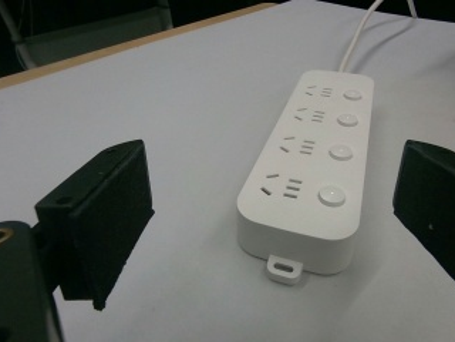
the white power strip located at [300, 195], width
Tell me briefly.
The estimated width of the white power strip located at [300, 195] is 6.7 centimetres.
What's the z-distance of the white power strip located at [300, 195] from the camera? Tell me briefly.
In camera coordinates, the white power strip located at [300, 195] has a depth of 17.6 centimetres.
